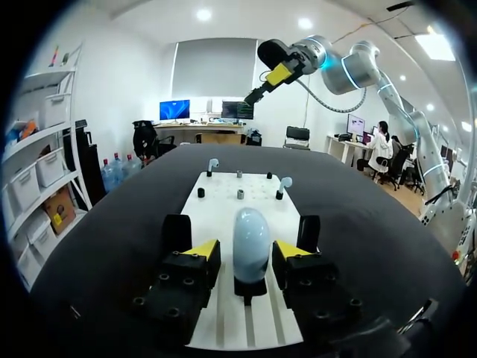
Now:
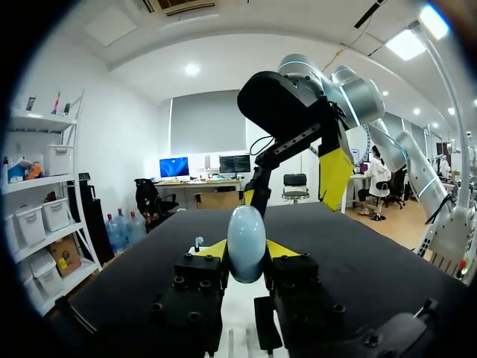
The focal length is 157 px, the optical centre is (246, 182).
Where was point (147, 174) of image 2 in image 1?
[147, 115]
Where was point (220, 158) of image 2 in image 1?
[224, 103]
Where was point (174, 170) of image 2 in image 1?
[175, 112]
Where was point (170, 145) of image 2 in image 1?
[171, 89]
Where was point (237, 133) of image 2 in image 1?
[244, 79]
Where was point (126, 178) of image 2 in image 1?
[124, 122]
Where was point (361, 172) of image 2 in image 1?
[364, 142]
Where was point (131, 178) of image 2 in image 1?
[129, 122]
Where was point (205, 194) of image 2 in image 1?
[206, 134]
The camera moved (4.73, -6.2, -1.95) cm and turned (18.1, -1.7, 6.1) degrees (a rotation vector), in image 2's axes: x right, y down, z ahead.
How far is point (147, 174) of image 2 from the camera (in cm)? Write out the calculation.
Match in image 1: (147, 115)
Lens distortion: too large to triangulate
Estimated depth: about 249.8 cm
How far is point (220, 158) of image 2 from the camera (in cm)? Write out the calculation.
Match in image 1: (224, 103)
Lens distortion: too large to triangulate
Estimated depth: about 256.9 cm
